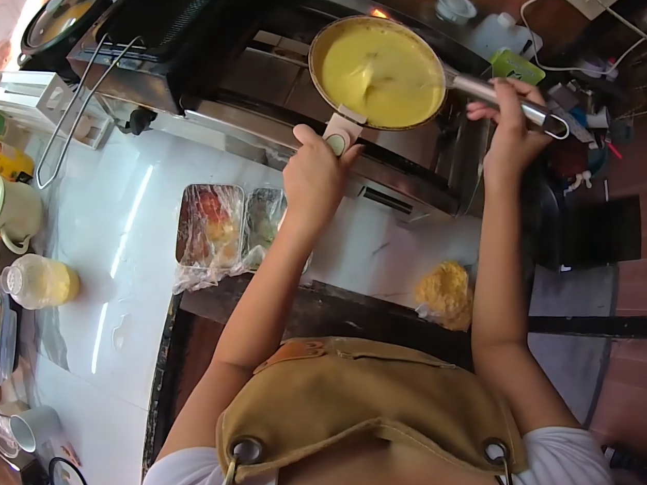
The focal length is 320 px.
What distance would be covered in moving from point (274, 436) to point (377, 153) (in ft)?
1.25

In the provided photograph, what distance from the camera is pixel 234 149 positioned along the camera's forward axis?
549mm

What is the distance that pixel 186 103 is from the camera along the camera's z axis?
1.270ft

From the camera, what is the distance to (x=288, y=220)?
342 millimetres

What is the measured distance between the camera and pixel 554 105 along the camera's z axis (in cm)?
61.1

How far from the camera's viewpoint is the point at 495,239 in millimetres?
302

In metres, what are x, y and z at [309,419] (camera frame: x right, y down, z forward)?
(-0.010, 0.126, 0.202)

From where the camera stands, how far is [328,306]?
537mm

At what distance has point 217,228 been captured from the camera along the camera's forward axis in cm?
49.7

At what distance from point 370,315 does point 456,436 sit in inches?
14.18

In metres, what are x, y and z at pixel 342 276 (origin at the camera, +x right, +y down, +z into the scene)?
(0.032, 0.058, 0.546)

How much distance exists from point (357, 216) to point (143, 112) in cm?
41.9

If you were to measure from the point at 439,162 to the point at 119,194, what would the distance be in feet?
1.97

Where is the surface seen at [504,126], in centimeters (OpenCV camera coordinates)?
(16.1, -10.5, 23.8)

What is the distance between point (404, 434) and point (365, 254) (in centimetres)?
38.6

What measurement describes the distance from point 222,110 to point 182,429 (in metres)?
0.38

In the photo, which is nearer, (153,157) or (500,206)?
(500,206)

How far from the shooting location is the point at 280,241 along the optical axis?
0.34 meters

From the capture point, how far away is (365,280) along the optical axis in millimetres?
551
